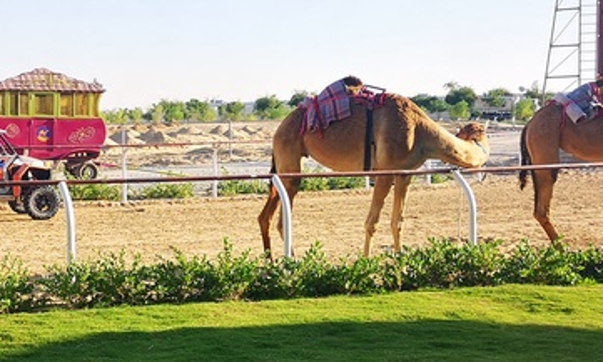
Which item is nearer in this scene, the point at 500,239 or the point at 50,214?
the point at 500,239

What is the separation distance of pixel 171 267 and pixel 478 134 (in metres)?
5.35

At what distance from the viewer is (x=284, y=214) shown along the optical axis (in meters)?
9.97

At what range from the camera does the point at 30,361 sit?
6.76 m

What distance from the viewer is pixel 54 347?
718 centimetres

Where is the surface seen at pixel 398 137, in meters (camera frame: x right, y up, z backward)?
(1.04, 0.47, -12.34)

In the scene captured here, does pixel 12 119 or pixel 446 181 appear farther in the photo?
pixel 446 181

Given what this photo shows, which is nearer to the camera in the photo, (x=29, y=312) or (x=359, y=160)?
(x=29, y=312)

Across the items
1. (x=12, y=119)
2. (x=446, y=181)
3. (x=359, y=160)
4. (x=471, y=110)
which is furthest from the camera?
(x=471, y=110)

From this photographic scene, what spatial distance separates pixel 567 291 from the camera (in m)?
9.86

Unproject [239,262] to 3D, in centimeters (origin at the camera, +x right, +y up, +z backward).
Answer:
(-54, -71, -963)

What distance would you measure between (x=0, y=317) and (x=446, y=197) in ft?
43.1

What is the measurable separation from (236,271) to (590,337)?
3029 mm

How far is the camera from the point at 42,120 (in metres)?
20.9

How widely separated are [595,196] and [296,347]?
560 inches

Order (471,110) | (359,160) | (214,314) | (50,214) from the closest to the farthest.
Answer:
1. (214,314)
2. (359,160)
3. (50,214)
4. (471,110)

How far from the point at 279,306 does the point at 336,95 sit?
4149 mm

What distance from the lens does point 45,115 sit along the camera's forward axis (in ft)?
69.0

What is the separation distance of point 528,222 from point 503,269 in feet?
18.8

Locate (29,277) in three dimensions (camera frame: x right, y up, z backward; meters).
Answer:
(-2.40, -0.86, -9.53)

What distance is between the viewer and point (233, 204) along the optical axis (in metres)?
18.9

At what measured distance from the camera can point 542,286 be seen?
33.4ft

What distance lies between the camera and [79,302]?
8920 millimetres
